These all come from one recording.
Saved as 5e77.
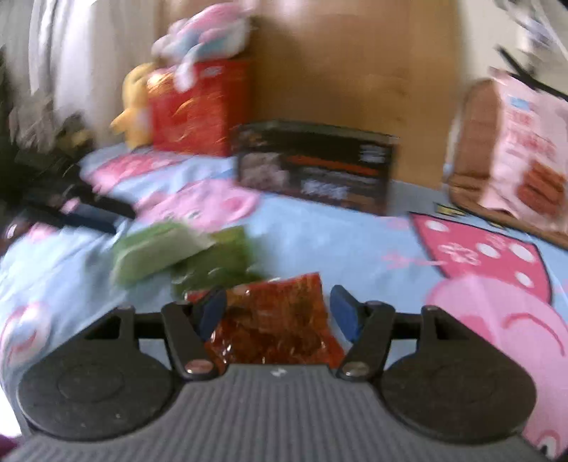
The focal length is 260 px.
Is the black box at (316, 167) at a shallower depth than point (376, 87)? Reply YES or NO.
YES

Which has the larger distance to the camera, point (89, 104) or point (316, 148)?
point (89, 104)

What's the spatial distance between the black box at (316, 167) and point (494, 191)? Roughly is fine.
308 millimeters

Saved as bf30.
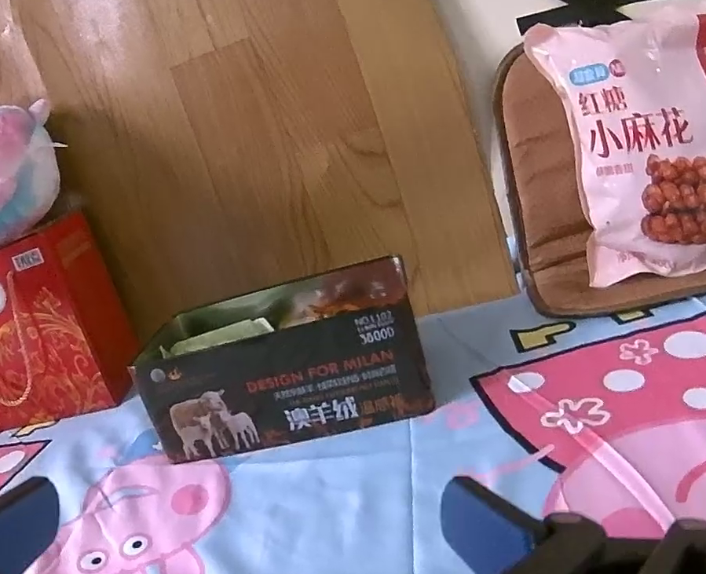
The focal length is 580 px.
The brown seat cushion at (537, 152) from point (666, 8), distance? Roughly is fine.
197 millimeters

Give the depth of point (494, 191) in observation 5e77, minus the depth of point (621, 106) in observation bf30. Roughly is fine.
-109 millimeters

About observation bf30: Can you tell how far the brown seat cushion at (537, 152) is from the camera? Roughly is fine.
527 millimeters

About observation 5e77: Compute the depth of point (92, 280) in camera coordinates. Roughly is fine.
195 millimeters

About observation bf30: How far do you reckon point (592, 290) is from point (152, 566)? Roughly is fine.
405 millimeters

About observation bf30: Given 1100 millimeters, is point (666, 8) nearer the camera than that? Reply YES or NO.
YES

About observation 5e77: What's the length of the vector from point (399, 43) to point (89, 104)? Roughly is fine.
796 millimeters

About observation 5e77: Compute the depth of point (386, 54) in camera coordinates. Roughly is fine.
354 millimeters

